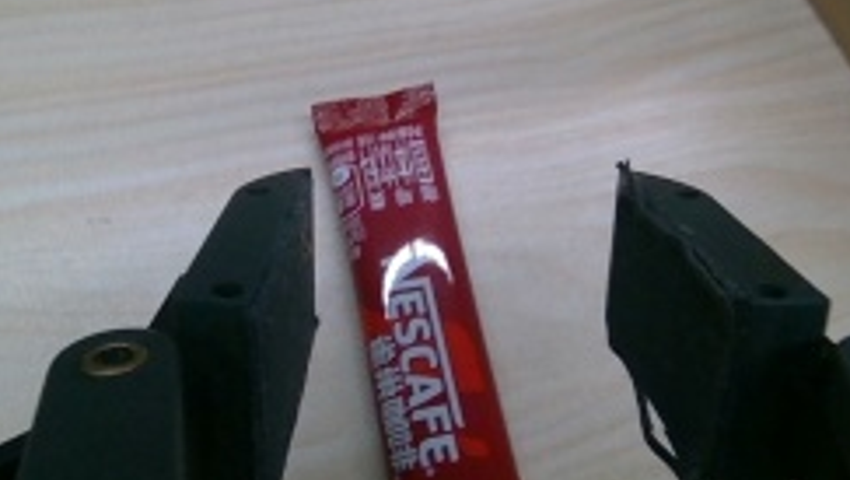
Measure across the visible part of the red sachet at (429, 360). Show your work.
Physical size ≈ 2.1 cm
Opposite edges: (372, 372), (485, 349)
Apparent size = sqrt((485 - 372)^2 + (372 - 349)^2) = 115 px
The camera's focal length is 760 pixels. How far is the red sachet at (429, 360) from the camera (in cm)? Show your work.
Distance from the camera = focal length * physical size / apparent size = 760 * 2.1 / 115 = 13.9 cm
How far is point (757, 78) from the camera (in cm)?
18.3
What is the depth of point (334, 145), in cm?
16.0
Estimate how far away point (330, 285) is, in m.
0.15
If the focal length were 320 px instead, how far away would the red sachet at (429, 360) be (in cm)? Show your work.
Distance from the camera = focal length * physical size / apparent size = 320 * 2.1 / 115 = 5.8 cm
